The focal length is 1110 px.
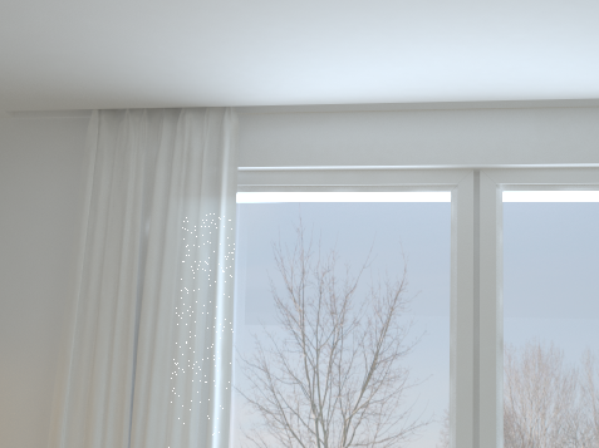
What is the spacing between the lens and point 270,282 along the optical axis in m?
4.69

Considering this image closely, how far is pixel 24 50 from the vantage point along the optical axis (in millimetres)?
4146

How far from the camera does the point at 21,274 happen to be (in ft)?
15.7

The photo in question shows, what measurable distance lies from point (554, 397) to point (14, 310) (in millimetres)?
2273

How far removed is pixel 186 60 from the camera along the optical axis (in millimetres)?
4199

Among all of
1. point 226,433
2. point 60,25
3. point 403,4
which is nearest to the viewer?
point 403,4

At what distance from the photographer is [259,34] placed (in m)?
3.93

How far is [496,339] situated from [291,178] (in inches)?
42.5

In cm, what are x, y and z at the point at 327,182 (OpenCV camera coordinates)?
(12, -18, 472)

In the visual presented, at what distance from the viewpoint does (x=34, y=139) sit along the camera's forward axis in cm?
491

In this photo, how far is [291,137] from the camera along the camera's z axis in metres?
4.73

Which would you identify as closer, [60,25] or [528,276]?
[60,25]

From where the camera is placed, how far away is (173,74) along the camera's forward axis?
14.3 feet

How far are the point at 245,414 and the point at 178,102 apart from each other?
52.6 inches

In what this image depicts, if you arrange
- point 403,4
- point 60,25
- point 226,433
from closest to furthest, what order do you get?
point 403,4 → point 60,25 → point 226,433

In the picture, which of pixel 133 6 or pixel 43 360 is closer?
pixel 133 6

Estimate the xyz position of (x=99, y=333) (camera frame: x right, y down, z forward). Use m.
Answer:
(-0.83, 0.45, 4.58)

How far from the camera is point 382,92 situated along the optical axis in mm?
4473

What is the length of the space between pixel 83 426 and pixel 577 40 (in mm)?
2434

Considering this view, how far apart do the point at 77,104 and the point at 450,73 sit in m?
1.61

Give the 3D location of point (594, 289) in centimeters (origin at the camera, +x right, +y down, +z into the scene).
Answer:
(117, 26, 449)

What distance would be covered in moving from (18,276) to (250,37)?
1605 mm

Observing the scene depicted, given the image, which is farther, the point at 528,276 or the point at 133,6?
the point at 528,276
